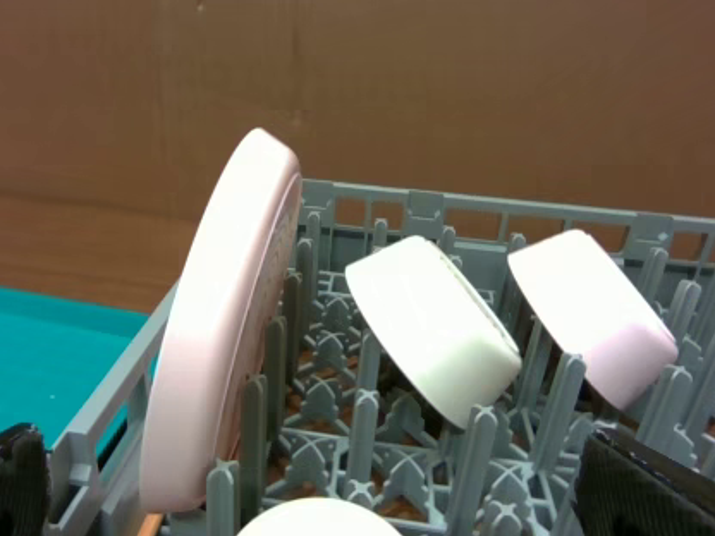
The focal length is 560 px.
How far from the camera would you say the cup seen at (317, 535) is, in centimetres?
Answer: Approximately 15.7 cm.
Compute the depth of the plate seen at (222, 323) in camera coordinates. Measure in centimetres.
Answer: Approximately 18.3 cm.
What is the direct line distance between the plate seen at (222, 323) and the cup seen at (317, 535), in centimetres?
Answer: Approximately 7.0 cm.
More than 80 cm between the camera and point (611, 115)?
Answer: No.
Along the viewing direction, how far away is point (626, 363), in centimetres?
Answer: Approximately 32.1 cm.
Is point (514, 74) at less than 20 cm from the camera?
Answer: No.
